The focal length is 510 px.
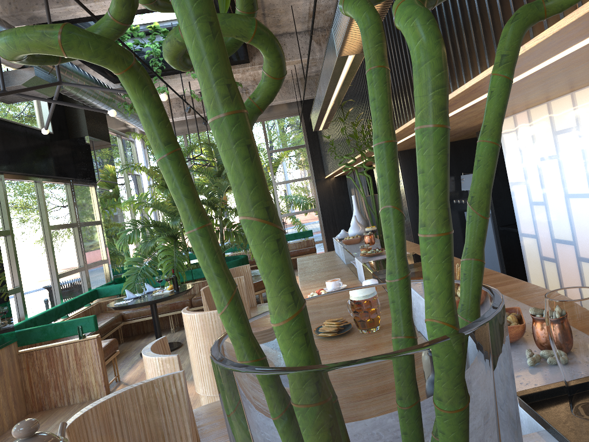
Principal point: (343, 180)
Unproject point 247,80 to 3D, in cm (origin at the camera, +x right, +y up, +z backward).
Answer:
(-213, 221, -1132)

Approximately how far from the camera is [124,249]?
8218mm

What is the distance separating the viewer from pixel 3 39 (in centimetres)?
34

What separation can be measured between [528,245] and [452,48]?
251 cm

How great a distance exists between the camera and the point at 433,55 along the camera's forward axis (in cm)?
27

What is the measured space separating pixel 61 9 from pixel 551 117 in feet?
15.6

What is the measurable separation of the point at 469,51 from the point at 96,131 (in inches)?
309

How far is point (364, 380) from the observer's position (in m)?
0.26

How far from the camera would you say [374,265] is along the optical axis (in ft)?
9.24

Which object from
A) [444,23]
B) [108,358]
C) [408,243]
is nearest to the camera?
[444,23]

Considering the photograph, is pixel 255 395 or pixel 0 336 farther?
pixel 0 336

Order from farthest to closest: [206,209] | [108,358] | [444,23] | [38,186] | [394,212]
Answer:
[206,209] → [38,186] → [108,358] → [444,23] → [394,212]

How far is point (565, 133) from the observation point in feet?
11.8

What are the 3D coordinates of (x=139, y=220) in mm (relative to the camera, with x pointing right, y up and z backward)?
(-3484, -694, -8735)

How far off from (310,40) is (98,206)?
492cm

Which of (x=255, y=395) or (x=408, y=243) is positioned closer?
(x=255, y=395)

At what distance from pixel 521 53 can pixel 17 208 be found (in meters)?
6.79

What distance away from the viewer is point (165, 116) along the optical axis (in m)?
0.38

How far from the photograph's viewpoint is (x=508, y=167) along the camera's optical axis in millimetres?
4634

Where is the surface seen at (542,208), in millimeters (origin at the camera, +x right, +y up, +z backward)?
(1613, -231, -4140)

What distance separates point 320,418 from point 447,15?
8.57ft

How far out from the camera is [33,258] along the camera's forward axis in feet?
22.1
